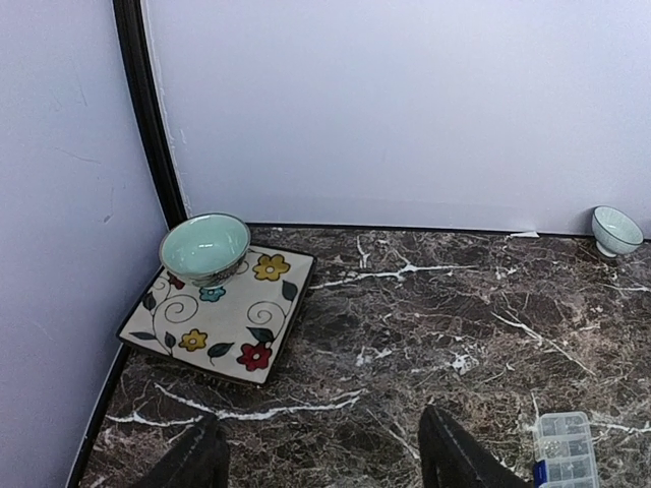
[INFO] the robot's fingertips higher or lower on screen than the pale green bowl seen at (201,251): Lower.
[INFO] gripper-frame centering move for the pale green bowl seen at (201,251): 15.9 cm to the left, then 10.5 cm down.
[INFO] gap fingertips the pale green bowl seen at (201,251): 39.7 cm.
